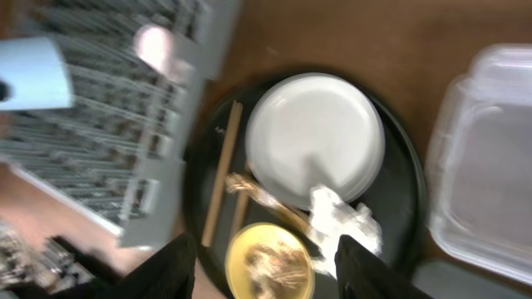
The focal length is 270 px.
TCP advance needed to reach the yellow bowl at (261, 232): 22.3 cm
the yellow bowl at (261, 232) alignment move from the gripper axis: left: 0.5 cm and down: 19.3 cm
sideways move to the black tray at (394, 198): right: 16.5 cm
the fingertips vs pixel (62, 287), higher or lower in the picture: higher
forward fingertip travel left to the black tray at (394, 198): 21.4 cm
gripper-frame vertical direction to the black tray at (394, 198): down
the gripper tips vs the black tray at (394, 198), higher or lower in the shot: lower
